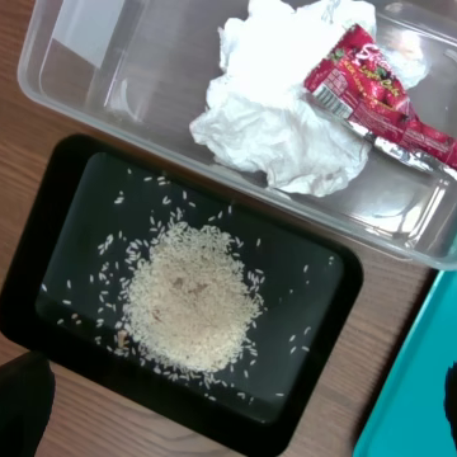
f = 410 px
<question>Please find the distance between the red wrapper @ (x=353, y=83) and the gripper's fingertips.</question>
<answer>27.3 cm</answer>
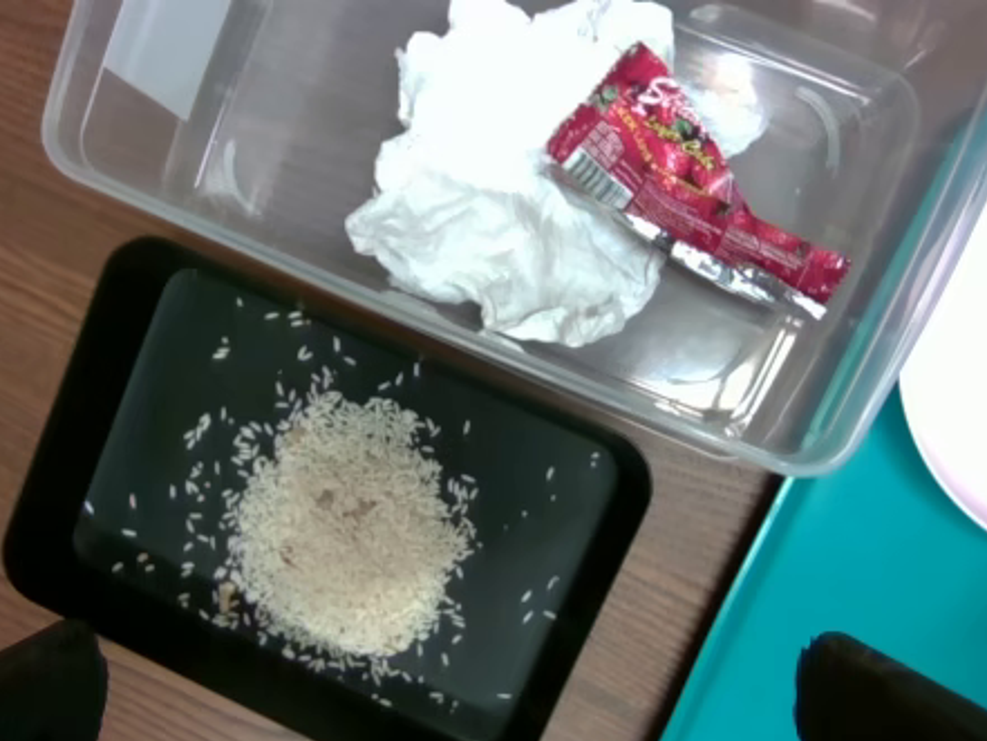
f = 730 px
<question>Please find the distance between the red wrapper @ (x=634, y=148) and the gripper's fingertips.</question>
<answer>27.3 cm</answer>
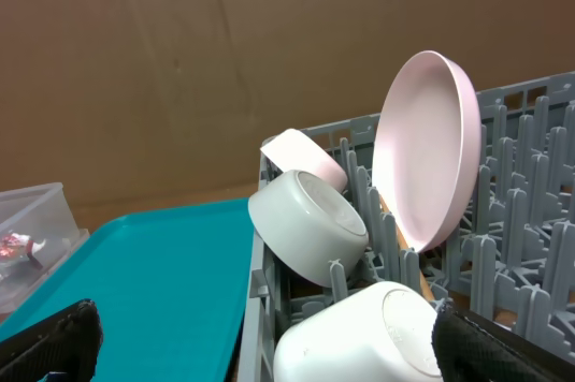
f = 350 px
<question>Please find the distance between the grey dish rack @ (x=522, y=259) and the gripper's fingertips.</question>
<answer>31.9 cm</answer>
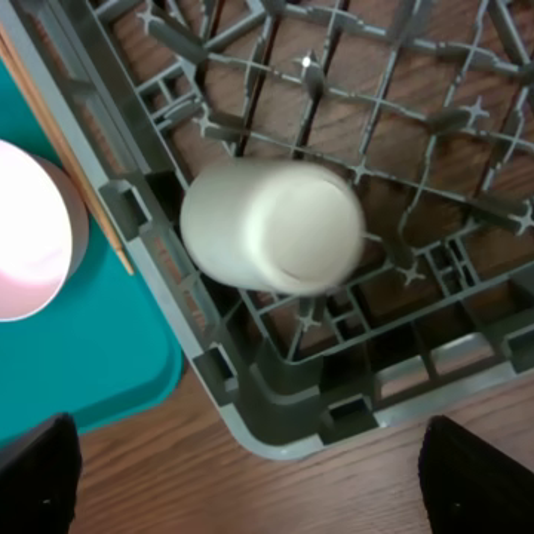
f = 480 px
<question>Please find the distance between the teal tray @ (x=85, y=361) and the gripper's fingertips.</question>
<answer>30.7 cm</answer>
